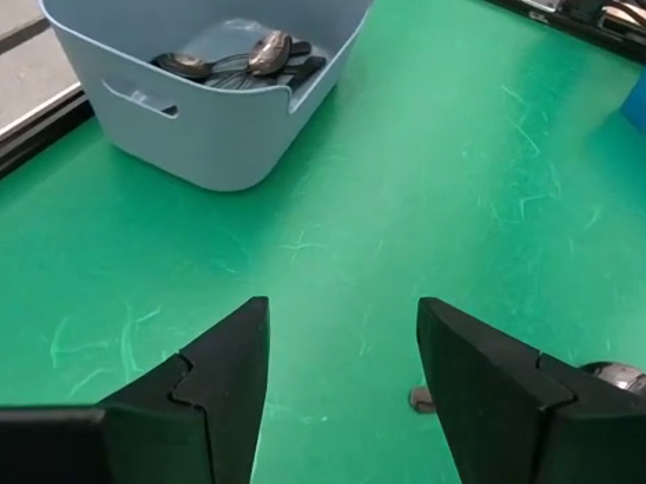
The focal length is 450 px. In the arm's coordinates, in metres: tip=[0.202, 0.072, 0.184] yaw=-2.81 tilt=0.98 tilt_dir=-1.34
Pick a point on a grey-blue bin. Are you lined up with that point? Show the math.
Grey-blue bin: pixel (220, 144)
Spot straight below the gripper: (273, 458)
Error right in the image ≈ -0.050 m
Error up in the image ≈ 0.185 m
Image right, in the arm's axes = (cos(yaw), sin(yaw)) = (cos(-2.81), sin(-2.81)) = (-0.946, -0.326)
Image up, in the arm's axes = (-sin(yaw), cos(yaw)) = (0.326, -0.946)
Move = error right × image right + error up × image up = -0.050 × (-0.946, -0.326) + 0.185 × (0.326, -0.946) = (0.108, -0.159) m
Goal = tip + move = (0.202, 0.072) + (0.108, -0.159) = (0.310, -0.087) m
Distance to move = √(0.108² + (-0.159)²) = 0.192 m
Lined up (within 0.02 m)? 0.192 ≥ 0.02, so no
